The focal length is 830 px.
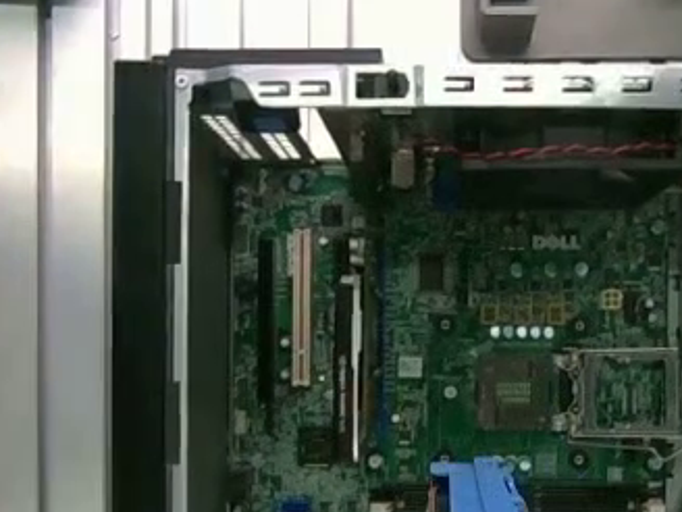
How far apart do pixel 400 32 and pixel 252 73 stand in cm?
20.2

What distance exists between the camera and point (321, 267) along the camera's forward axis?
0.465 metres

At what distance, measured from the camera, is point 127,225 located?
31.9 centimetres

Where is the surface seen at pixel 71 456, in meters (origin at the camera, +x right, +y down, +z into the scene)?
(-0.158, 0.119, 0.495)

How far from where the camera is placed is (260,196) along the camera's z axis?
47.7cm

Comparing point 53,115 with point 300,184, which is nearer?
point 300,184

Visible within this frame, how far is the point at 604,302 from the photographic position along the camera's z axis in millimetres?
437

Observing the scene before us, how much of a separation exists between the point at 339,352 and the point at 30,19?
0.952 feet

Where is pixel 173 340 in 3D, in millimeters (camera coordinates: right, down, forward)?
(-62, 32, 318)

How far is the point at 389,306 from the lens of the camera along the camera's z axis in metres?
0.462

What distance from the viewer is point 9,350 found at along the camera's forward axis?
506mm

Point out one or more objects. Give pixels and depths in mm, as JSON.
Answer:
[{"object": "motherboard", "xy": [504, 348], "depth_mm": 451}]

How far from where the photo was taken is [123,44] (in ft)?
1.703

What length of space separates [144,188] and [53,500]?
0.261 m

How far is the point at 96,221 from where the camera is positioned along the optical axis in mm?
509

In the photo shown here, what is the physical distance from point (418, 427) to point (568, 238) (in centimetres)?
13.4

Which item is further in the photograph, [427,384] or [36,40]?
[36,40]

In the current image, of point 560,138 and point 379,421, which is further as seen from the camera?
point 379,421
